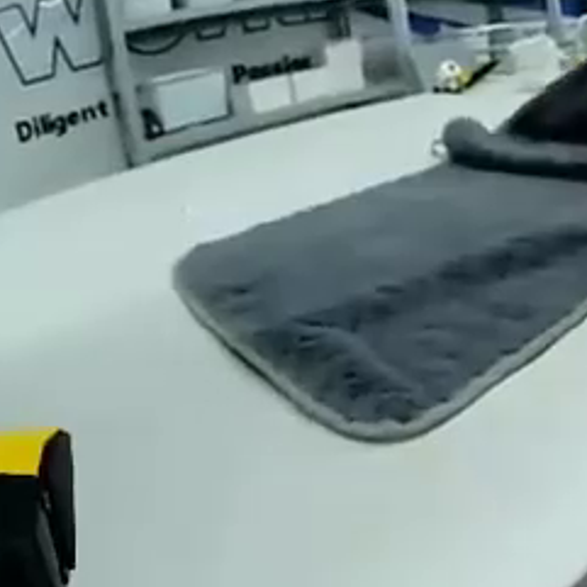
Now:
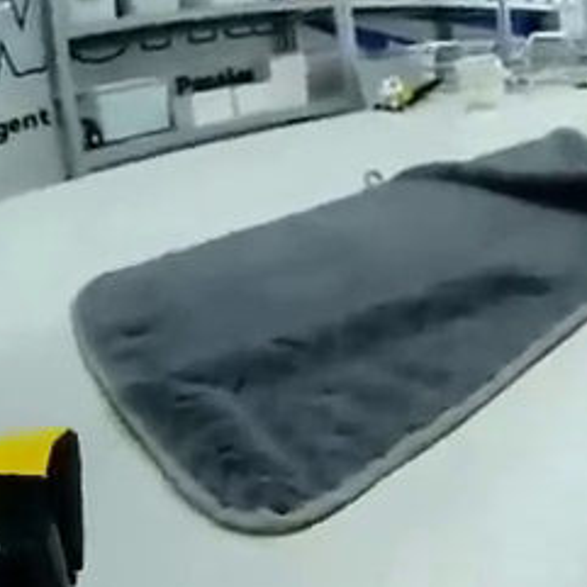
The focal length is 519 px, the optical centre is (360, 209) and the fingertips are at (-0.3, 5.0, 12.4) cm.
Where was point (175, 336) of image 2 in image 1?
[282, 291]
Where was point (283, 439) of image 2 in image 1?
[398, 364]
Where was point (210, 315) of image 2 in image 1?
[312, 273]
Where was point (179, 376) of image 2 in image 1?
[300, 320]
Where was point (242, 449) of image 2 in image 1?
[363, 374]
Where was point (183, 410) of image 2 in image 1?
[307, 348]
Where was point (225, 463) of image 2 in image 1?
[350, 387]
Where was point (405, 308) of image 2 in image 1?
[490, 258]
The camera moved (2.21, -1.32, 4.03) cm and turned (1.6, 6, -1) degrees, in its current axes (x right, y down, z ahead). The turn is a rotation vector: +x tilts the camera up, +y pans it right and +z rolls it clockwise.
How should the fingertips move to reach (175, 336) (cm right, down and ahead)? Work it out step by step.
Same point in image 1: (282, 291)
Lens distortion: too large to triangulate
Depth by eye: about 28.8 cm
Right of the camera: about -11.0 cm
Down from the camera: about 7.6 cm
From the fingertips = (right, down, depth) - fingertips = (-11.0, 7.6, 28.8) - (-0.3, 5.0, 12.4) = (-10.7, 2.6, 16.4) cm
Between the fingers? no
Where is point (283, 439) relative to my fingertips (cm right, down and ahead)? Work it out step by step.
Same point in image 1: (398, 364)
Lens distortion: too large to triangulate
Depth by eye: about 19.3 cm
Right of the camera: about -3.1 cm
Down from the camera: about 9.3 cm
From the fingertips = (right, down, depth) - fingertips = (-3.1, 9.3, 19.3) - (-0.3, 5.0, 12.4) = (-2.8, 4.3, 6.9) cm
Between the fingers? no
